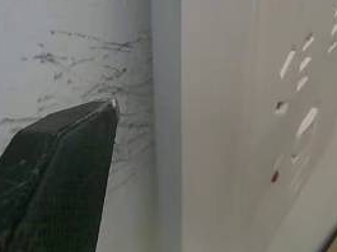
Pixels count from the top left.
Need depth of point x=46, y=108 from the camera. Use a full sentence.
The photo places point x=46, y=108 at a depth of 4.2 inches.
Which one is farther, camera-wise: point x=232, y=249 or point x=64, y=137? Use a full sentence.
Of the two, point x=232, y=249 and point x=64, y=137, the farther is point x=232, y=249.
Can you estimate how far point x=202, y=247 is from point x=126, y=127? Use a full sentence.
Between point x=126, y=127 and point x=202, y=247, the distance is 1.8 inches.
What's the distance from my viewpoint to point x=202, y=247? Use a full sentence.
Seen from the camera, point x=202, y=247 lies at a depth of 5.8 inches.
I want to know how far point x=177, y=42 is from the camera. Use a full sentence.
Measured from the camera, point x=177, y=42 is 4.4 inches away.
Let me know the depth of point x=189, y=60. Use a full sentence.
Seen from the camera, point x=189, y=60 lies at a depth of 4.5 inches.
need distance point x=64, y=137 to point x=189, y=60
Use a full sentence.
Point x=189, y=60 lies at a distance from point x=64, y=137 of about 1.6 inches.
